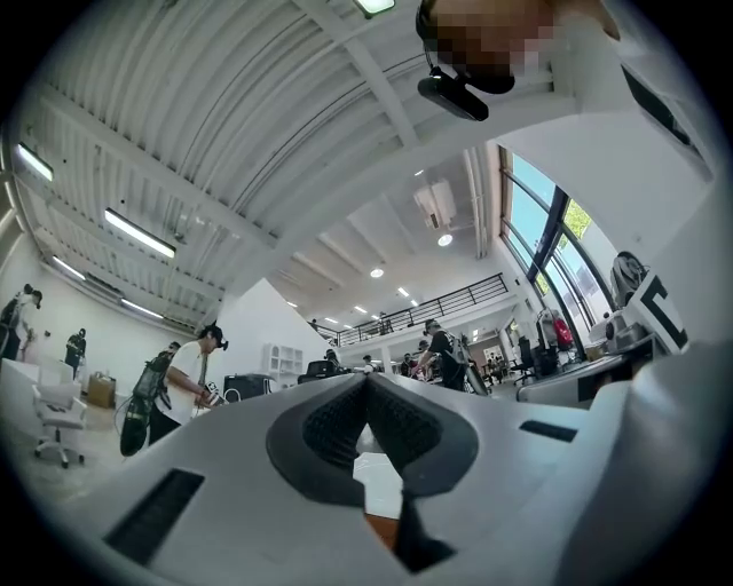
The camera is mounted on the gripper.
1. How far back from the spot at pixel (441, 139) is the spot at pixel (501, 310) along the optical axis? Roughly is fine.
The spot at pixel (501, 310) is 4.0 m farther back.
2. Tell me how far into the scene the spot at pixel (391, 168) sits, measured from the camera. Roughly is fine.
About 1.3 m.
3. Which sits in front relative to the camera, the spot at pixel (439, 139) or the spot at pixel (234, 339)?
Going with the spot at pixel (439, 139).
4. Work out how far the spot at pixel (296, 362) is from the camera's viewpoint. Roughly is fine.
Depth: 4.1 m.
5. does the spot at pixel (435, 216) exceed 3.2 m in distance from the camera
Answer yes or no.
yes
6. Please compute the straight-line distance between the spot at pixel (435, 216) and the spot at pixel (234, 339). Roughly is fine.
I'd say 5.7 m.
